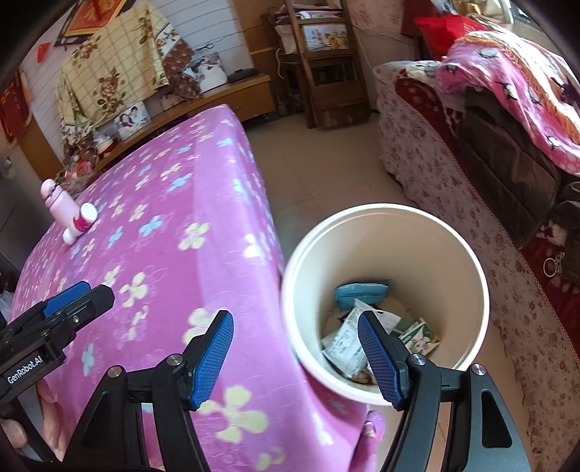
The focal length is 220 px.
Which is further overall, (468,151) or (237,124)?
(237,124)

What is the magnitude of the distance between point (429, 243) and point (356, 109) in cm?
121.0

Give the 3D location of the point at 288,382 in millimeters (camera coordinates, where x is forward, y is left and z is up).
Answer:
(133, 2, -83)

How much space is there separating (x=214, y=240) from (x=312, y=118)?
4.269 ft

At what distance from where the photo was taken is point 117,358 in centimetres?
15.8

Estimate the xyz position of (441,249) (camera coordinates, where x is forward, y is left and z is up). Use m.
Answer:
(0.276, -0.220, 0.012)

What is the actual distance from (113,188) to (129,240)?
1.039 feet

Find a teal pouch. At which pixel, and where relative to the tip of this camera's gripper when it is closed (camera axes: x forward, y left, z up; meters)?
[363,292], offset (0.295, -0.139, -0.031)

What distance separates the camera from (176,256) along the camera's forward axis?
21.5 centimetres

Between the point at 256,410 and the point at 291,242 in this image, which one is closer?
the point at 256,410

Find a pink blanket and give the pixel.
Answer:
[514, 72]

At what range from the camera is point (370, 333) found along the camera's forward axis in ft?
0.313

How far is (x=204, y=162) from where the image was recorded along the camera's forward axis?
0.327m

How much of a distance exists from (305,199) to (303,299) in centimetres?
64.2

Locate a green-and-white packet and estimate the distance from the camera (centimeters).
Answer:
[421, 336], 29.1 centimeters

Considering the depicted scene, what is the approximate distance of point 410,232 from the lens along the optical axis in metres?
0.304

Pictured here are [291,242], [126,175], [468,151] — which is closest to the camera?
[468,151]

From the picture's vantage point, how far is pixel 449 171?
441 mm

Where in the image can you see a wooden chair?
(323, 65)

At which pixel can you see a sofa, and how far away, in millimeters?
(454, 170), 421 millimeters

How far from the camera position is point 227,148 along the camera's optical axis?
1.126ft

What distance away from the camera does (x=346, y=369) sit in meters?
0.368
